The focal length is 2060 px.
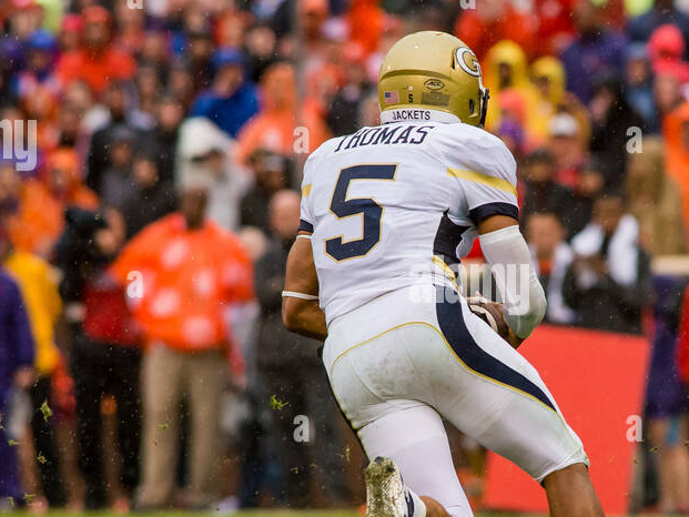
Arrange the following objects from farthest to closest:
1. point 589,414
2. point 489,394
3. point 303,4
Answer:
point 303,4 > point 589,414 > point 489,394

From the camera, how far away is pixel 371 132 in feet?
23.4

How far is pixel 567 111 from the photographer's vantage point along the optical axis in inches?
650

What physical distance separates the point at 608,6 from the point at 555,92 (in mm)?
1325

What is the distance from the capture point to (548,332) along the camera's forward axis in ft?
48.8

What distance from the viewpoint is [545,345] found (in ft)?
48.7

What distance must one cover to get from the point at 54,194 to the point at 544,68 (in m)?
4.25

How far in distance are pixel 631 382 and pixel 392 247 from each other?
8.04 m

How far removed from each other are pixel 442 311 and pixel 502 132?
33.8 ft

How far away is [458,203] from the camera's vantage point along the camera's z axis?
22.6ft

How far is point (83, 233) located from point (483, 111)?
938 cm

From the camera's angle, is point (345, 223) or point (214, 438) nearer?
point (345, 223)

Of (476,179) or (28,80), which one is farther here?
(28,80)

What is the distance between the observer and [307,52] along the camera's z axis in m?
18.2

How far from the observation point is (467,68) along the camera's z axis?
7.23 m

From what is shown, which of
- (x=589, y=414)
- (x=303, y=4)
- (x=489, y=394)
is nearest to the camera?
(x=489, y=394)

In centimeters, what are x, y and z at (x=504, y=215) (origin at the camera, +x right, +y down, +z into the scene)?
(53, -14, 681)

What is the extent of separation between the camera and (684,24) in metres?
17.7

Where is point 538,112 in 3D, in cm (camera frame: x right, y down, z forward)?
(164, -123, 1738)

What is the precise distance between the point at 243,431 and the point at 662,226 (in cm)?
365

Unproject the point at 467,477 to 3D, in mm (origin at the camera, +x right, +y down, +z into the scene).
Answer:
(946, 1686, 15754)

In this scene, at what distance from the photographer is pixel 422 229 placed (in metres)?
6.88

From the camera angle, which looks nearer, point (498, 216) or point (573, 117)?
point (498, 216)
